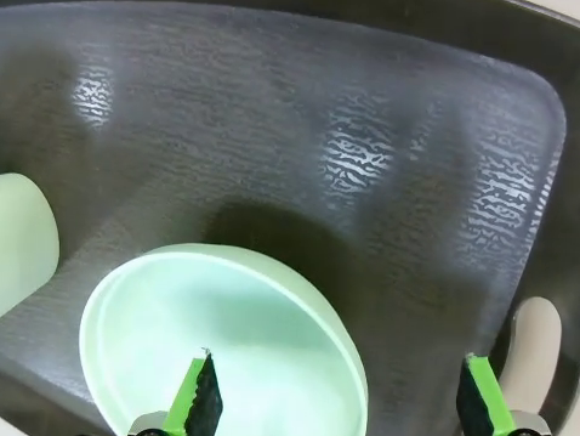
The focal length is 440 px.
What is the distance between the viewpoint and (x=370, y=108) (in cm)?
16.1

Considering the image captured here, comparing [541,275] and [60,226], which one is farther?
[60,226]

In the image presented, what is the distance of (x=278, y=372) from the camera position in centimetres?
17.3

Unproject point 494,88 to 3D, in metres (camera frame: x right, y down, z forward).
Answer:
(0.075, -0.050, 0.147)

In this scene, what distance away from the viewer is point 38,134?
8.01 inches

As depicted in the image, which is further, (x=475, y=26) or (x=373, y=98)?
(x=373, y=98)

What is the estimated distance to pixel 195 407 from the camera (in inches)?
4.44

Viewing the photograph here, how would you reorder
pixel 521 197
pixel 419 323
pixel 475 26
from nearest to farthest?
1. pixel 475 26
2. pixel 521 197
3. pixel 419 323

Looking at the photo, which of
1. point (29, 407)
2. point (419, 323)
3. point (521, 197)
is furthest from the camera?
point (29, 407)

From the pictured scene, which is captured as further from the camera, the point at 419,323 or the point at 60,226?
the point at 60,226

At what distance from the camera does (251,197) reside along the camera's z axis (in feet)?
0.59

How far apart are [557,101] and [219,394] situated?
0.524ft

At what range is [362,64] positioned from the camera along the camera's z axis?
0.16m

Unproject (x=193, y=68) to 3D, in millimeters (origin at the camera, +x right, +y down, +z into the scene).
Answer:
(-41, -62, 174)

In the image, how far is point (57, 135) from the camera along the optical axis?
20.0 centimetres

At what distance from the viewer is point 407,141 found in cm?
16.1

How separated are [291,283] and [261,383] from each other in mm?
70

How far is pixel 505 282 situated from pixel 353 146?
83mm

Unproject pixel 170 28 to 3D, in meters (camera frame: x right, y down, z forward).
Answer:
(-0.052, -0.081, 0.172)

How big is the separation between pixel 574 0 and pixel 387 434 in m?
0.21

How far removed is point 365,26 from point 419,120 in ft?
0.14

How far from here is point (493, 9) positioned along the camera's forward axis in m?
0.12

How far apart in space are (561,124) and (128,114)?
18.1 cm
